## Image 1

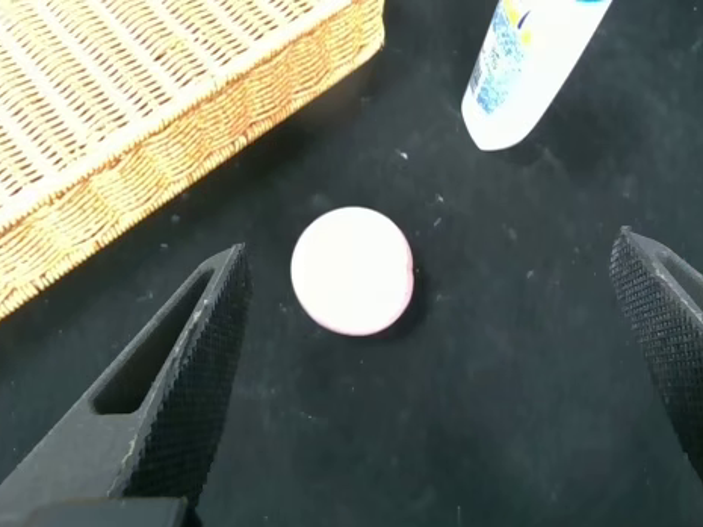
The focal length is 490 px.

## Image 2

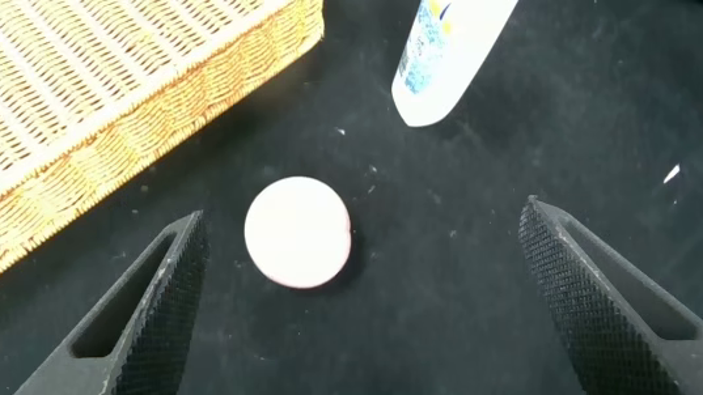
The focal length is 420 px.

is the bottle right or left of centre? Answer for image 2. right
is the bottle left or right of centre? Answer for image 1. right
